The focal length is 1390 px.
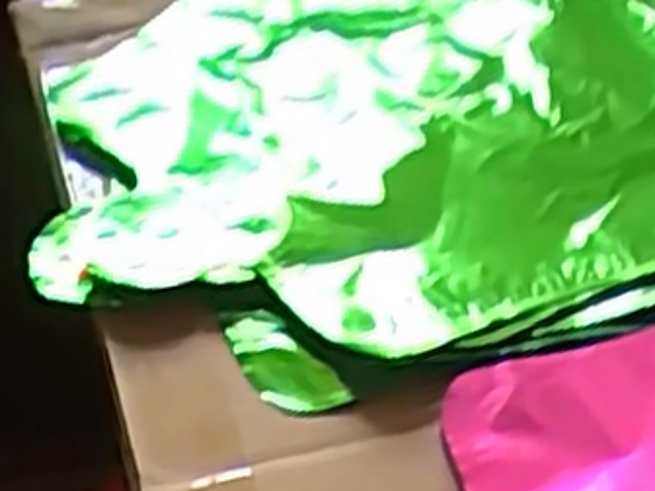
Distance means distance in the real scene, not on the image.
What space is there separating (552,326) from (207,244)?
105 millimetres

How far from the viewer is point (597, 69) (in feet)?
1.613

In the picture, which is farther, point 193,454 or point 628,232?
point 628,232

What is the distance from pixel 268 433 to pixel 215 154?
0.380ft

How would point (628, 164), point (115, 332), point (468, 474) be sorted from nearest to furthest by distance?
point (468, 474)
point (115, 332)
point (628, 164)

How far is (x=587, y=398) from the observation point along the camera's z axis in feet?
1.206

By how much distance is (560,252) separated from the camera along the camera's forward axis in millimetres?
410

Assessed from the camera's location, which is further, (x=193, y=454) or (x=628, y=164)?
(x=628, y=164)

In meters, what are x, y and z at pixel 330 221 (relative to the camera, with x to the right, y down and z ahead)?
(0.001, -0.007, 0.417)

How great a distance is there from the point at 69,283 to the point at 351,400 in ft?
0.295

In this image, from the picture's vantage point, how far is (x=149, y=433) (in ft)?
1.181

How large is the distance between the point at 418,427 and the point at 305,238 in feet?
0.239

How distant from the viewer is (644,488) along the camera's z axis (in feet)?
1.130

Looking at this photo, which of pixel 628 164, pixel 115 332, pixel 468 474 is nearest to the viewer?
pixel 468 474

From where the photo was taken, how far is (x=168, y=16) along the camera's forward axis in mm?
512

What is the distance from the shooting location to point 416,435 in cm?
36.5

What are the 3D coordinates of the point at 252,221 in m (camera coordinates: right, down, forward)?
(-0.022, -0.007, 0.421)

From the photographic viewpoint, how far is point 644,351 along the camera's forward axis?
0.381m

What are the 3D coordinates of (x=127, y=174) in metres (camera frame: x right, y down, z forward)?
(-0.063, -0.022, 0.443)

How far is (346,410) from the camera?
1.213 ft

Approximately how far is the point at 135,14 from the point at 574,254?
0.207 meters

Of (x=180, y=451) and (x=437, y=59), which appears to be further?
(x=437, y=59)

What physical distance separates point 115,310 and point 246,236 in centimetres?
4.9
